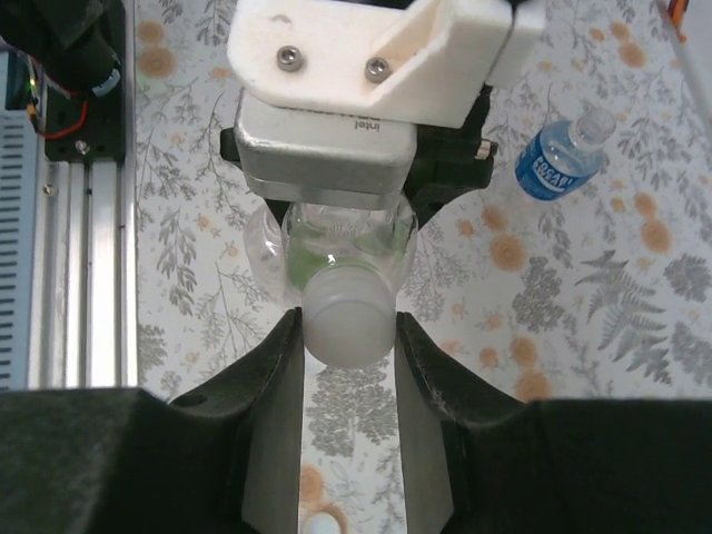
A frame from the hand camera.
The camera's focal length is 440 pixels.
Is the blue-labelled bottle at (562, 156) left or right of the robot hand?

Right, as far as I can tell.

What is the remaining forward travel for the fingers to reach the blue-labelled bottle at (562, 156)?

23.2 cm along the approach axis.

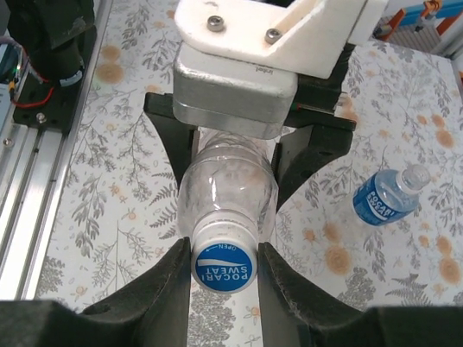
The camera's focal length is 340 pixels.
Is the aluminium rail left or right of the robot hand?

Left, as far as I can tell.

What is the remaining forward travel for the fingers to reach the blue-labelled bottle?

18.2 cm along the approach axis.

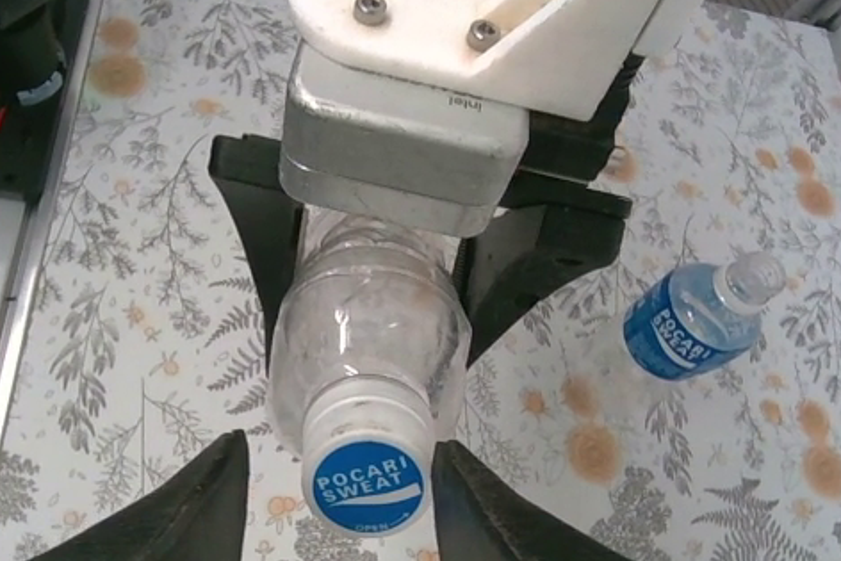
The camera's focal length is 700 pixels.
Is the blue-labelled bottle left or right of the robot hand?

Right, as far as I can tell.

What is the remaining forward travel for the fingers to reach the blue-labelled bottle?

19.2 cm along the approach axis.

